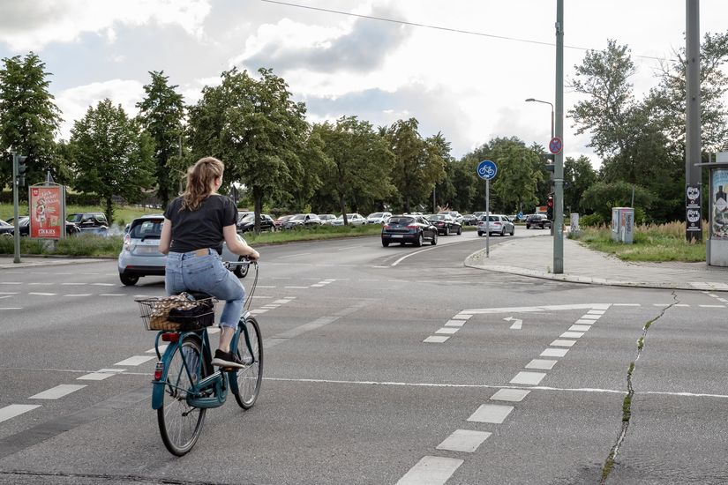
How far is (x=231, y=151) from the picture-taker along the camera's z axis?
142ft

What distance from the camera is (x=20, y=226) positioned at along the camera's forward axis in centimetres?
4544

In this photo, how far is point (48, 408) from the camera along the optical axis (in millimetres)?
5898

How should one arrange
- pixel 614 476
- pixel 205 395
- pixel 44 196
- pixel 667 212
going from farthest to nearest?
pixel 667 212 → pixel 44 196 → pixel 205 395 → pixel 614 476

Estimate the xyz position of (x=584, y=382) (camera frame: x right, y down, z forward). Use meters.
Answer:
(1.89, 1.20, 6.78)

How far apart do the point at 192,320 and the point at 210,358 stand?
1.57 ft

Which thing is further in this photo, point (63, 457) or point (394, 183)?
point (394, 183)

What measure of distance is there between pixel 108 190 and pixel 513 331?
53.0 m

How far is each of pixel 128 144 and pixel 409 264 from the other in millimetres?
39973

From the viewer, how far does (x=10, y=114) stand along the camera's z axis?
167ft

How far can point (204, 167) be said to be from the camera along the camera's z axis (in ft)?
16.8

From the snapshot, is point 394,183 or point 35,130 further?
point 394,183

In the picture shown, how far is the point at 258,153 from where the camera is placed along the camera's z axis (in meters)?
42.8

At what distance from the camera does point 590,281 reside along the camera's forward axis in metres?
17.3

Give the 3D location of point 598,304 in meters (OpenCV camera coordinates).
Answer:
(3.83, 1.01, 12.90)

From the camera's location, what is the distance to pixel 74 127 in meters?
60.4

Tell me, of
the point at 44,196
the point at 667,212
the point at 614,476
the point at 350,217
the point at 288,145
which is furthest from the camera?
the point at 350,217

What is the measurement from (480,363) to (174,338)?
12.3 feet

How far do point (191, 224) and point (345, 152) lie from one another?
164ft

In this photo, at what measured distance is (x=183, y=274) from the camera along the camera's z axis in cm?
503

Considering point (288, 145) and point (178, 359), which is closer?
point (178, 359)

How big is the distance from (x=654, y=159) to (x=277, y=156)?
3230 cm

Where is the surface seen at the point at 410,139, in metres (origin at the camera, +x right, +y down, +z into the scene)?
(3.98, -8.75, 67.38)
